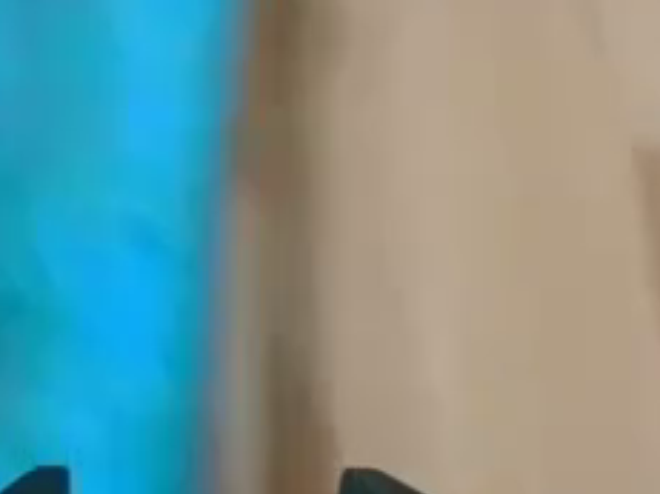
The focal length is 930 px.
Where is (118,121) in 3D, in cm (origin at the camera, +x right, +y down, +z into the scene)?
(-5.2, -3.1, 22.5)

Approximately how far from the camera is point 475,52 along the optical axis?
25.8 centimetres

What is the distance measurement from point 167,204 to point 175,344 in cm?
3.5

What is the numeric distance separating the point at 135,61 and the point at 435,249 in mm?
87

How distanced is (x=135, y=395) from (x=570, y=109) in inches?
5.27

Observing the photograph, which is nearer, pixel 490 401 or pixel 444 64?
pixel 490 401

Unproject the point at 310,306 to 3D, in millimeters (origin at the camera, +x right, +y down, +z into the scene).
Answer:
(-5, 14, 214)

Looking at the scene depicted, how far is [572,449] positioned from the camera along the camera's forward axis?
0.693ft

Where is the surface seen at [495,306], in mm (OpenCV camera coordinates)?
(37, 14, 224)

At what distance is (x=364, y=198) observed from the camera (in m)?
0.231

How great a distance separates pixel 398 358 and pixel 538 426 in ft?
0.109

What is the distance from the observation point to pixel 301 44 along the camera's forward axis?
24.9 centimetres

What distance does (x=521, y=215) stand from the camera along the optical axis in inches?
9.34

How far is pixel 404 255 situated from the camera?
226 mm

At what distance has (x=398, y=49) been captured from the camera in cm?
25.4

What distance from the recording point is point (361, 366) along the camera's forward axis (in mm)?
210

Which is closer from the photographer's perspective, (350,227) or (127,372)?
(127,372)

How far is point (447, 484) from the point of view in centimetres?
20.1

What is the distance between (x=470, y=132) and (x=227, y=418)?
9.8 centimetres

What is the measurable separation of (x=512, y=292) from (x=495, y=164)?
3.5 cm
